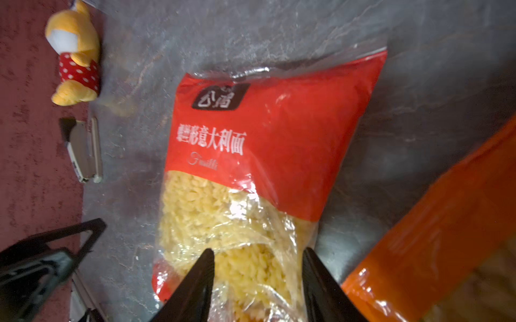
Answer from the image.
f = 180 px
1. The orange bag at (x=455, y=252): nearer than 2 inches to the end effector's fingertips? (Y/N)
N
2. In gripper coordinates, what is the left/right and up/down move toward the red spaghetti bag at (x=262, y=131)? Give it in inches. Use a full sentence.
The gripper should go 0.2 inches to the right and 2.0 inches up.
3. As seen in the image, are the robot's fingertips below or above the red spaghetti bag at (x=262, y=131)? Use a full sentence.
In the image, the robot's fingertips are below the red spaghetti bag at (x=262, y=131).
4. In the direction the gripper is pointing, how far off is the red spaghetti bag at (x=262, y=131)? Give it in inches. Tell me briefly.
Something like 1.6 inches.
